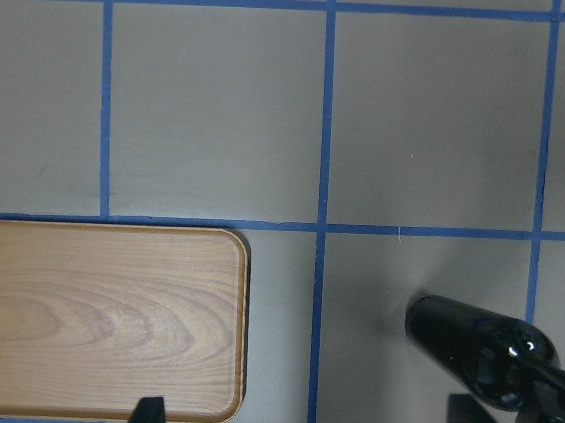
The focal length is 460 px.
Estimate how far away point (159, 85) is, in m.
0.51
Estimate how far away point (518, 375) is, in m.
0.34
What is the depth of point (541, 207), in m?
0.52
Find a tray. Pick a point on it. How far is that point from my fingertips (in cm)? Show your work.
Where the fingertips would meet: at (302, 405), depth ≈ 16.0 cm
Tray: at (95, 317), depth ≈ 52.1 cm
Ahead = object depth - fingertip depth = 52.1 - 16.0 = 36.1 cm
Right of the fingertips ≈ -20.8 cm
Down from the fingertips ≈ 3.2 cm
Straight-line distance = √(ahead² + right² + down²) = √(36.1² + (-20.8)² + 3.2²) = 41.8 cm
